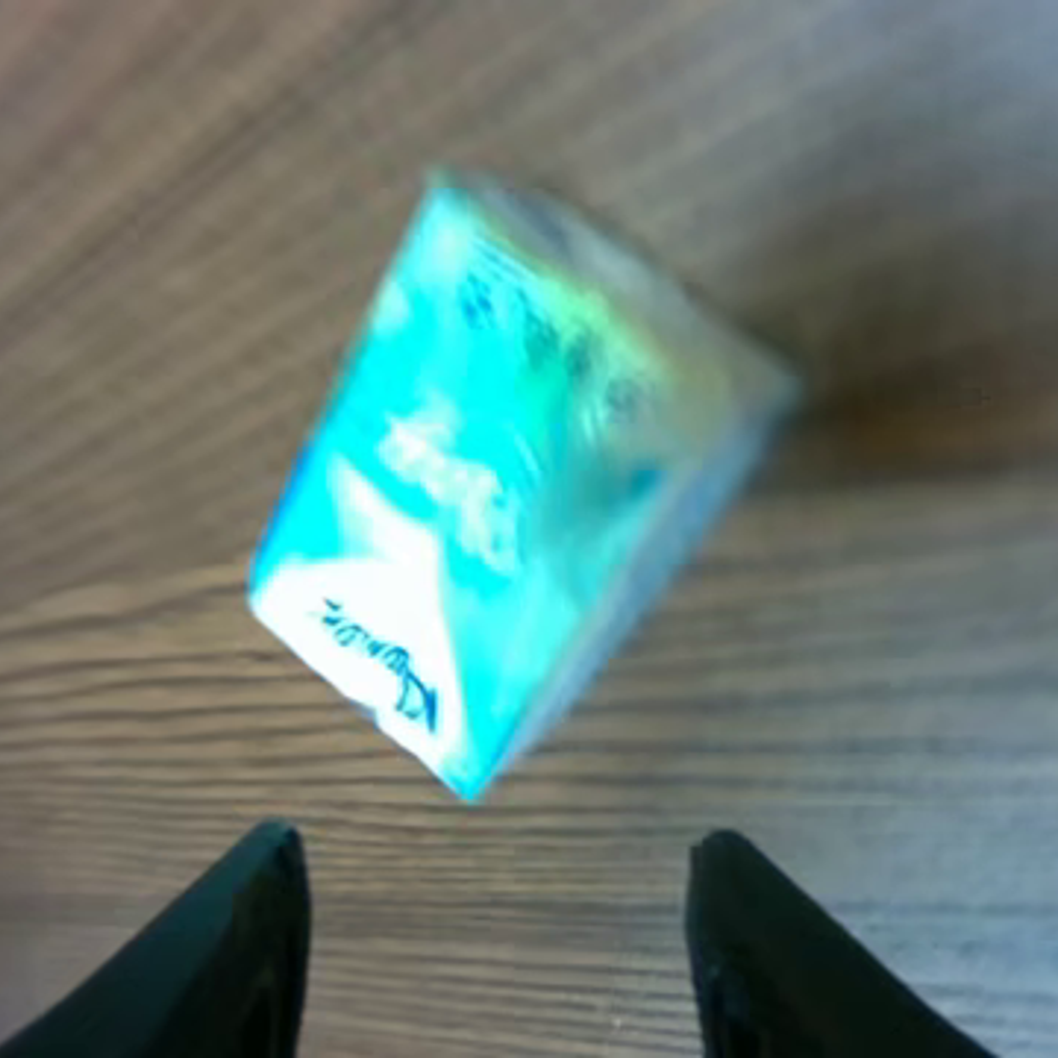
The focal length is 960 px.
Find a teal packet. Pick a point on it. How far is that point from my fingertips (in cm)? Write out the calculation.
Where the fingertips would meet: at (504, 875), depth ≈ 9.5 cm
Teal packet: at (556, 409), depth ≈ 11.5 cm
Ahead = object depth - fingertip depth = 11.5 - 9.5 = 2.0 cm
Right of the fingertips ≈ 0.6 cm
Down from the fingertips ≈ -4.9 cm
Straight-line distance = √(ahead² + right² + down²) = √(2.0² + 0.6² + (-4.9)²) = 5.3 cm
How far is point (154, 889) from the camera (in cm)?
22.0
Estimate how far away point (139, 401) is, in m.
0.184
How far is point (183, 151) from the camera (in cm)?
16.5
